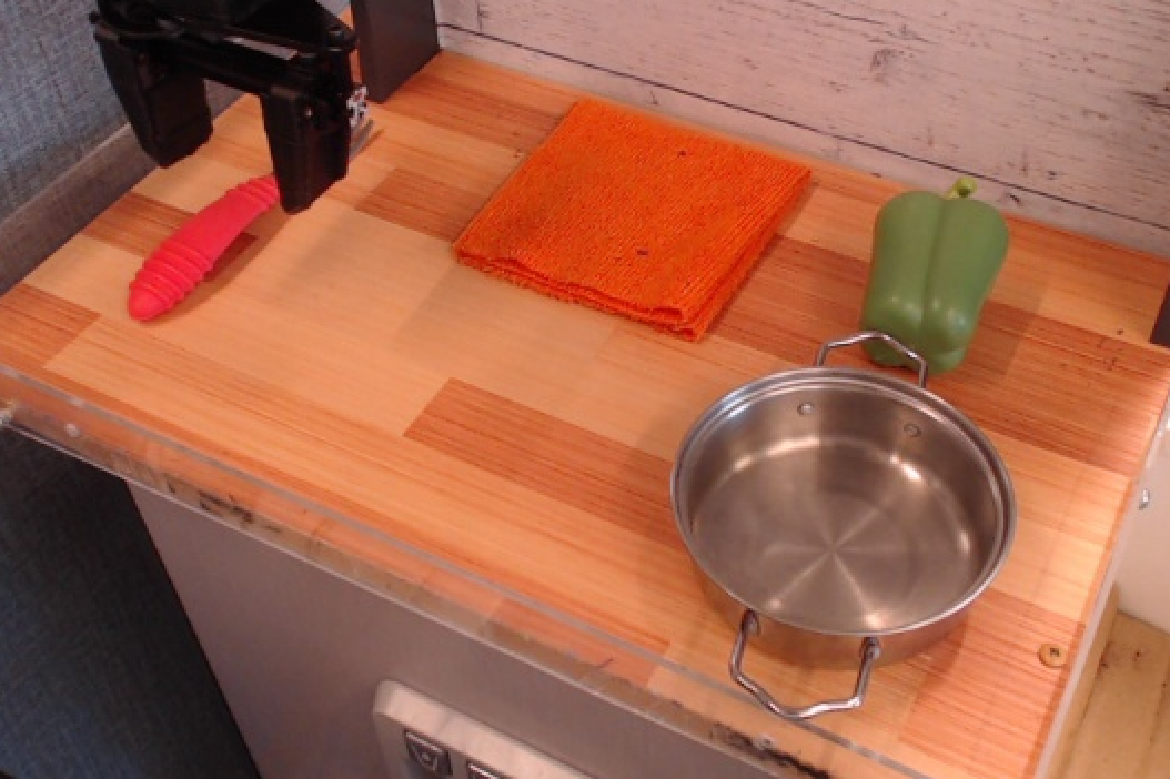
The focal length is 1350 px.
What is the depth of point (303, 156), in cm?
42.4
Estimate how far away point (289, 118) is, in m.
0.414
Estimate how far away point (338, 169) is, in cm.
45.5
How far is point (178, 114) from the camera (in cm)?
46.0
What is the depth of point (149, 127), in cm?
45.0
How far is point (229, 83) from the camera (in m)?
0.431
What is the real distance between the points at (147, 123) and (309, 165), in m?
0.065
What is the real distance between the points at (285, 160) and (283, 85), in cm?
2.7
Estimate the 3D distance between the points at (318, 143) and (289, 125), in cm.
1.2
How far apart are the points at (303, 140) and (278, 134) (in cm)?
0.9
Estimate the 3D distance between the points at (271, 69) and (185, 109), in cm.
5.8
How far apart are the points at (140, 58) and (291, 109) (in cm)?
6.1
